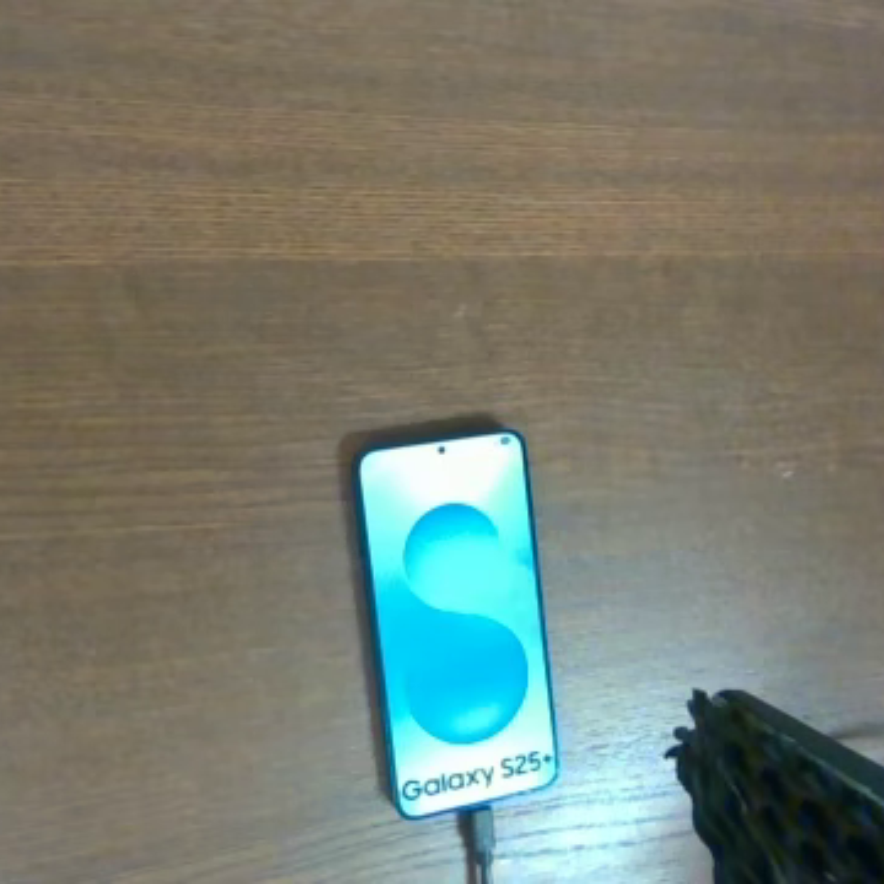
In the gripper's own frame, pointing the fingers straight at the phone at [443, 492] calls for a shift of 4.6 centimeters right and 9.1 centimeters down.
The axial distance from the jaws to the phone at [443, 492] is 21.6 centimeters.
